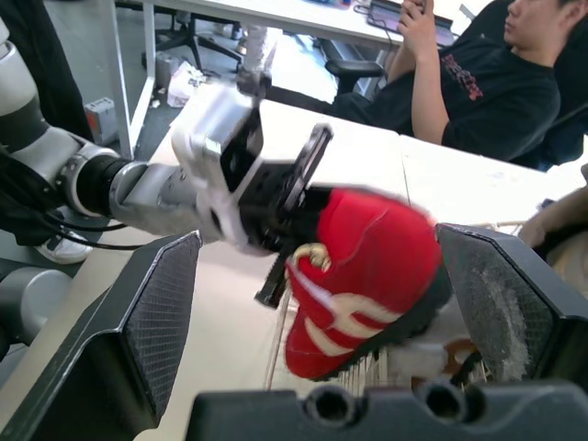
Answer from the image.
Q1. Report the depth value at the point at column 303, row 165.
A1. 8.7 in

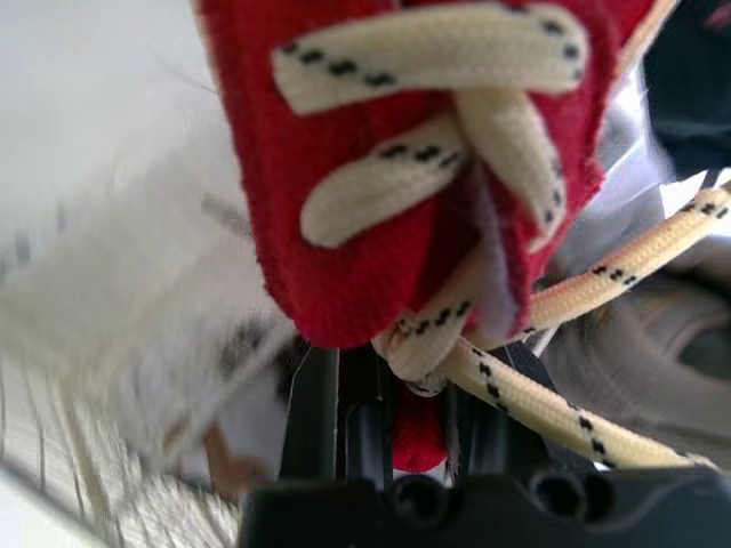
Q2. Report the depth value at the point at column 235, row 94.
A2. 2.2 in

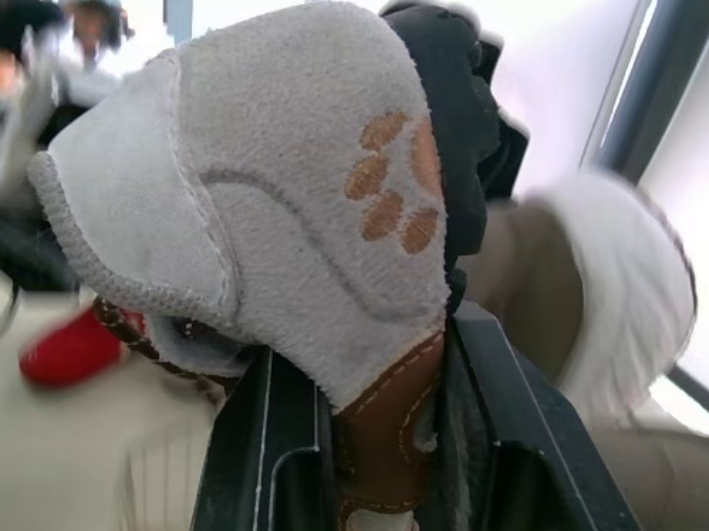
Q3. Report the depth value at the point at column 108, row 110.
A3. 3.3 in

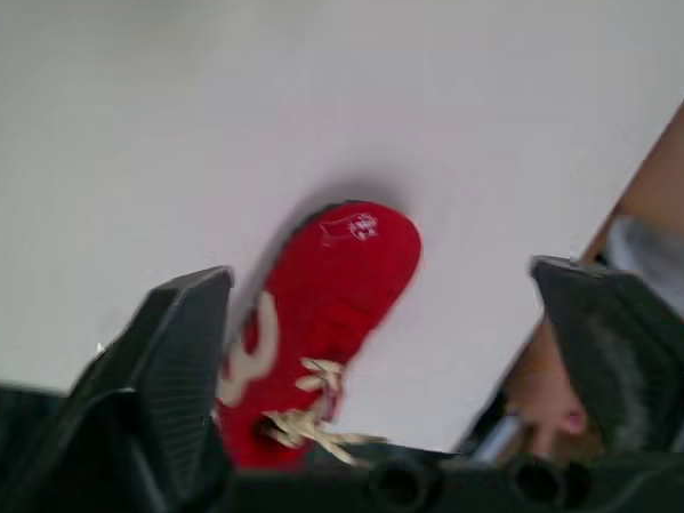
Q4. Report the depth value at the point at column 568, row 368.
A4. 3.4 in

